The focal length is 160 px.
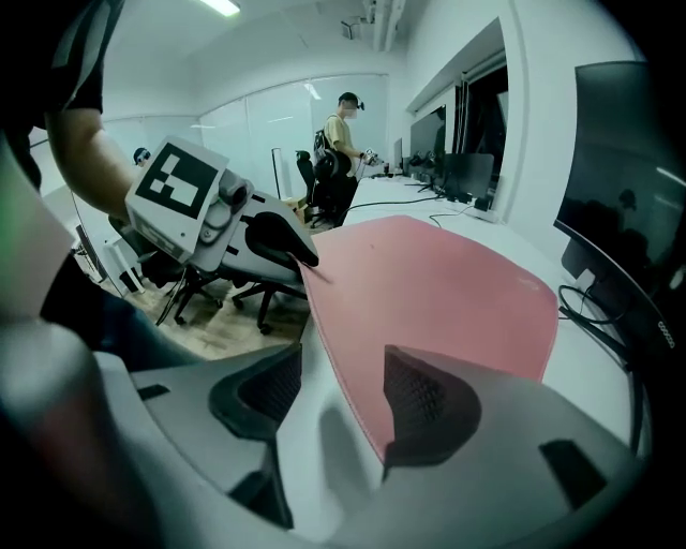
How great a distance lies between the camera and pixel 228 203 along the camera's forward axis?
126mm

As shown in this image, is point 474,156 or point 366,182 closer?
point 474,156

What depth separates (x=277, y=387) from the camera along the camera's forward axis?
0.230 ft

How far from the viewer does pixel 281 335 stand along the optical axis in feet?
3.19

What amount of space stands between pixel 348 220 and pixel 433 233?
232mm

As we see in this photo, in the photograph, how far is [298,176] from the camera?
2591 millimetres

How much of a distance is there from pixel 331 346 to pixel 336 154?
3.212 ft

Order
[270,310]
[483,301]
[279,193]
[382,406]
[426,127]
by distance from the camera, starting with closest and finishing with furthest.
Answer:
[382,406], [483,301], [426,127], [270,310], [279,193]

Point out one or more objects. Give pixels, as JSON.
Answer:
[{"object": "person", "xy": [343, 139]}]

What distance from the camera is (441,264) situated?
0.20 meters

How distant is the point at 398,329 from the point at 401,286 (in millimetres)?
49

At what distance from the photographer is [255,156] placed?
2375 millimetres

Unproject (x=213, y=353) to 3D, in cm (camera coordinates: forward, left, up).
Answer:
(83.3, 84.7, -55.9)

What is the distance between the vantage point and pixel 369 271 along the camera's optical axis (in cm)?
18.8

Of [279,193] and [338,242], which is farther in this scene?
[279,193]

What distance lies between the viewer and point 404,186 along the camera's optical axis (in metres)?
1.05

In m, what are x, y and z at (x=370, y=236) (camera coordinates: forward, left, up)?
(0.333, -0.060, 0.068)

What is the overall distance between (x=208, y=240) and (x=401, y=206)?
2.009 feet
